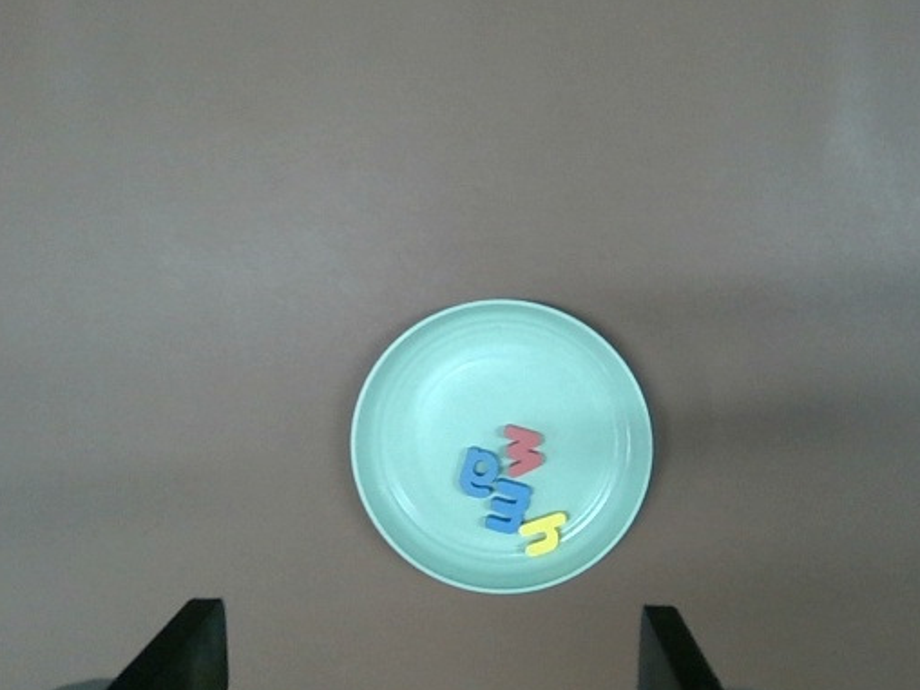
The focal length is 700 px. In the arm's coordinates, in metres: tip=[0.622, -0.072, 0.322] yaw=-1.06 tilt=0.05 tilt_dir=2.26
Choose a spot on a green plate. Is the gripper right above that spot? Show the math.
Green plate: pixel (484, 366)
Where the gripper would land: (488, 418)
Gap right in the picture ~ -0.003 m
Gap up in the picture ~ 0.036 m
Picture right, in the arm's axes = (cos(yaw), sin(yaw)) = (cos(-1.06), sin(-1.06)) = (0.489, -0.872)
Picture up, in the arm's axes = (-sin(yaw), cos(yaw)) = (0.872, 0.489)
Move = gap right * picture right + gap up * picture up = -0.003 * (0.489, -0.872) + 0.036 * (0.872, 0.489) = (0.030, 0.020) m
New position = tip + move = (0.622, -0.072) + (0.030, 0.020) = (0.652, -0.052) m
Distance to move = sqrt(0.030**2 + 0.020**2) = 0.036 m
Lined up (within 0.02 m)? 0.036 >= 0.02, so no
